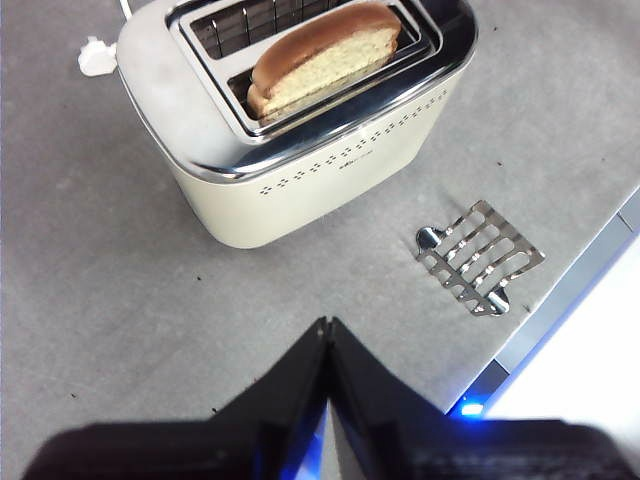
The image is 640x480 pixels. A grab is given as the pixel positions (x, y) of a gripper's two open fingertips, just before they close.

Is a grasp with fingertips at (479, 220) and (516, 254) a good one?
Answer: No

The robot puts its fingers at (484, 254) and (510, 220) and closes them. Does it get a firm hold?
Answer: Yes

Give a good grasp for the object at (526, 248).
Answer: [[463, 206], [529, 274]]

